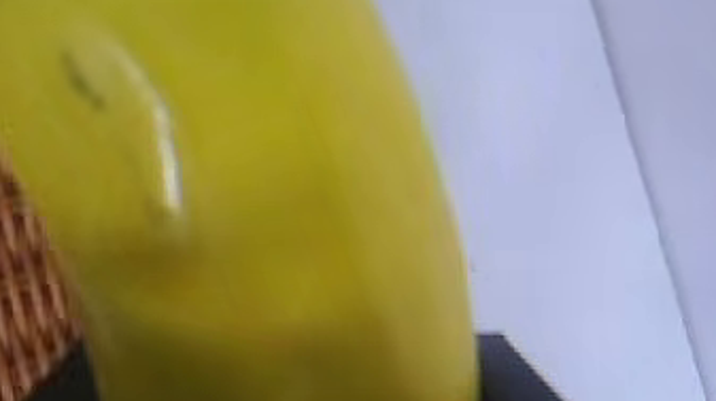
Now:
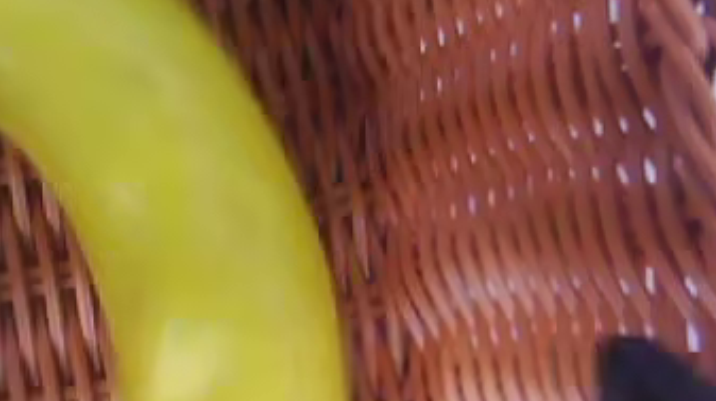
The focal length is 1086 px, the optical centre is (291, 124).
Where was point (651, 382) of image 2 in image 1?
on the gripper
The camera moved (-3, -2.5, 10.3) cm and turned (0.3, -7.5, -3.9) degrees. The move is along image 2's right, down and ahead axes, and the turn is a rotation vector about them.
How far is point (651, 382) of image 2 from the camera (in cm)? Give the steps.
Match in image 1: it moves with the camera, so can't triangulate
Depth ≈ 10.6 cm
